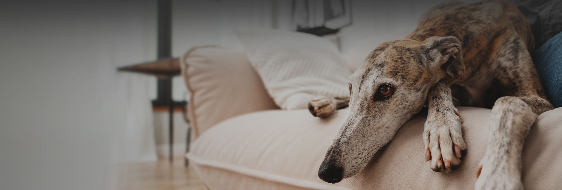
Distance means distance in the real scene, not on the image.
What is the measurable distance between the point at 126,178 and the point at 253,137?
173cm

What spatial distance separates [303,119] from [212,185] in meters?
0.45

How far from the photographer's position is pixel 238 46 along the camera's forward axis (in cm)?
362

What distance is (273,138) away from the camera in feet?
3.07

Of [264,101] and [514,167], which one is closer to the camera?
[514,167]

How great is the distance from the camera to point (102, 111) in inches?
78.1

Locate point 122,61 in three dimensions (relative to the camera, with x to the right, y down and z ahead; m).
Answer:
(-1.31, -0.28, 2.71)

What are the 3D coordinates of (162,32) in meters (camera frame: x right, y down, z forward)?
(-1.52, -0.79, 4.18)

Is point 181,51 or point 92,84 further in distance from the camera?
point 181,51

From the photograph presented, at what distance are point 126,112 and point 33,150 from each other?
1647 mm

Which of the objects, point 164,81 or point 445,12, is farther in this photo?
point 164,81

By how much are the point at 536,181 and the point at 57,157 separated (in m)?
1.76

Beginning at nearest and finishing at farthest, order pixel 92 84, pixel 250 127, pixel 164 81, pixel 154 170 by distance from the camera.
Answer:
1. pixel 250 127
2. pixel 92 84
3. pixel 154 170
4. pixel 164 81

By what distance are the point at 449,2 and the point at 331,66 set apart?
589mm

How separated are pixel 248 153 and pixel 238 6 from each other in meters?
3.19

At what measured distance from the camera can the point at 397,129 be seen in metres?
0.67

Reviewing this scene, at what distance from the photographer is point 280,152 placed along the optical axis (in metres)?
0.85

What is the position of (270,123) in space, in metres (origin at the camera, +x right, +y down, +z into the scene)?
(-0.03, 0.09, 1.05)

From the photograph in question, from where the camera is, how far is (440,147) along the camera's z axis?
513mm

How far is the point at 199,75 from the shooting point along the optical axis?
1437 millimetres

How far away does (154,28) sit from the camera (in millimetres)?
4152

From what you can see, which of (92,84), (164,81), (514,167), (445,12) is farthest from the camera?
(164,81)

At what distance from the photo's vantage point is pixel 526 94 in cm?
68
